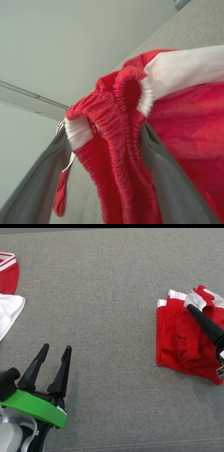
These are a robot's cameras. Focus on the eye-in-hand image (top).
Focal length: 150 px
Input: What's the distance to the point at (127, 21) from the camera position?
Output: Approximately 56.7 cm.
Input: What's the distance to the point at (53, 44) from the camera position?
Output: Approximately 66.5 cm.
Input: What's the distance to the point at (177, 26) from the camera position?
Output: Approximately 26.1 cm.
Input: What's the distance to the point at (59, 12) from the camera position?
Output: Approximately 54.5 cm.
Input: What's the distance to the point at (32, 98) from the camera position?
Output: Approximately 103.2 cm.
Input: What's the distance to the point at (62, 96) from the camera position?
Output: Approximately 102.2 cm.
